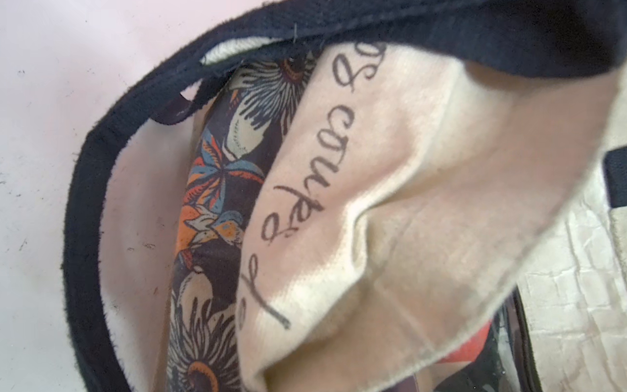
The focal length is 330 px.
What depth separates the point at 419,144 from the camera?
0.09m

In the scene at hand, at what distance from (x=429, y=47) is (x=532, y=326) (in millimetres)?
248

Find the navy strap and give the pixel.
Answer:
(87, 236)

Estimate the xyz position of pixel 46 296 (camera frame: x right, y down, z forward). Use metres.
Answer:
(-0.131, 0.046, 0.140)

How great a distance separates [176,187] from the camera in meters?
0.22

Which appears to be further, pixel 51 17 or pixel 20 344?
pixel 51 17

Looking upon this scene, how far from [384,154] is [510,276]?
37 mm

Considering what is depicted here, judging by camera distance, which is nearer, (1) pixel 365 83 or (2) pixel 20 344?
(1) pixel 365 83

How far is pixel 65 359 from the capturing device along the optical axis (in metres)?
0.14

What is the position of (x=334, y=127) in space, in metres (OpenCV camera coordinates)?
(0.005, -0.017, 0.091)

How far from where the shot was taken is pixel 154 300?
0.18 metres

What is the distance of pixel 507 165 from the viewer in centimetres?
8.6

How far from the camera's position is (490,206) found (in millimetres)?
83

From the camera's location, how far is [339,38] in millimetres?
92

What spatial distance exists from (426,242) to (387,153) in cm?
2.2

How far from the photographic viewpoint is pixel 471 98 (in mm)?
91

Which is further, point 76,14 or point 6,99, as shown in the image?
point 76,14

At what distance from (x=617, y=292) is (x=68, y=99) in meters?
0.37
